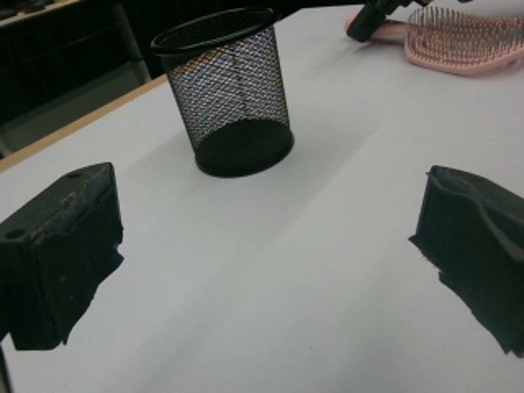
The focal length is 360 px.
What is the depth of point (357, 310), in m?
0.162
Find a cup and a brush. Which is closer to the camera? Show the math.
Cup: pixel (228, 90), depth ≈ 23.4 cm
Brush: pixel (469, 38), depth ≈ 34.8 cm
Compare the depths: 23.4 < 34.8
Closer to the camera: cup
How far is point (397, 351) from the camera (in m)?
0.144
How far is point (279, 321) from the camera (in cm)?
16.5
